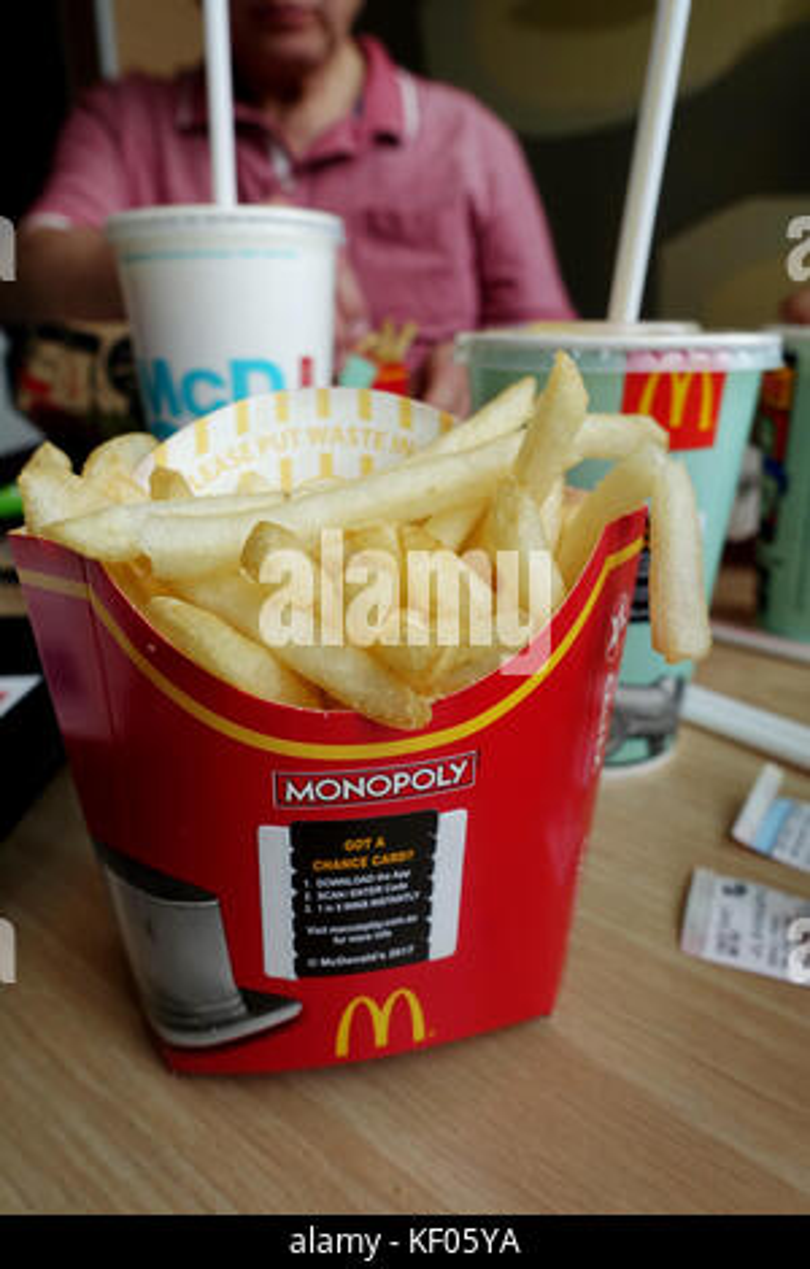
length estimate for the golden french fry @ (311, 514): 9 centimeters
the plastic cup lid @ (619, 349) tip-to-tip length: 10 centimeters
the white paper cup @ (225, 303) breadth: 9 centimeters
the mcdonald's red cup @ (328, 800) real width: 12 centimeters
